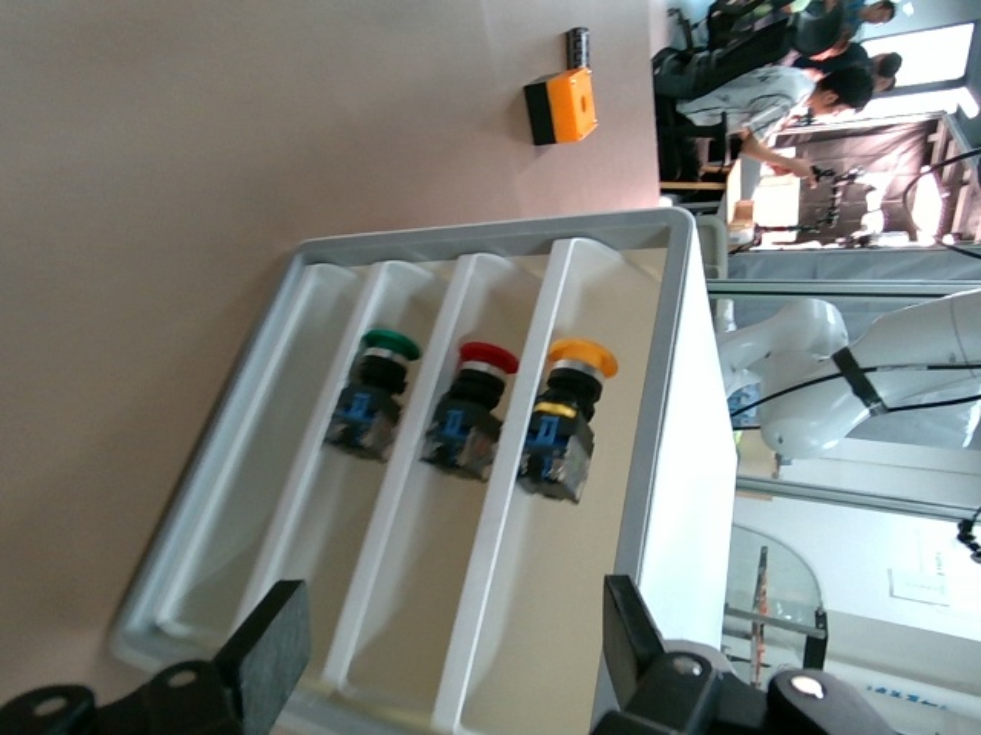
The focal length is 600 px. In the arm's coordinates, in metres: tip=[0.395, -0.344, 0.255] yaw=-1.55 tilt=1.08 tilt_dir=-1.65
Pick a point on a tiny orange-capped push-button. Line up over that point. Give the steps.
Tiny orange-capped push-button: at (564, 415)
Going straight down, the gripper lands at: (1, 467)
Gap right in the picture ~ 0.141 m
Gap up in the picture ~ 0.017 m
Picture right, in the arm's axes = (cos(yaw), sin(yaw)) = (cos(-1.55), sin(-1.55)) = (0.021, -1.000)
Picture up, in the arm's axes = (-sin(yaw), cos(yaw)) = (1.000, 0.021)
Move = gap right * picture right + gap up * picture up = 0.141 * (0.021, -1.000) + 0.017 * (1.000, 0.021) = (0.020, -0.141) m
Target = tip + move = (0.395, -0.344) + (0.020, -0.141) = (0.415, -0.485) m
Length of the move = sqrt(0.020**2 + (-0.141)**2) = 0.142 m
Lined up before moving (within 0.02 m)? 0.142 >= 0.02, so no
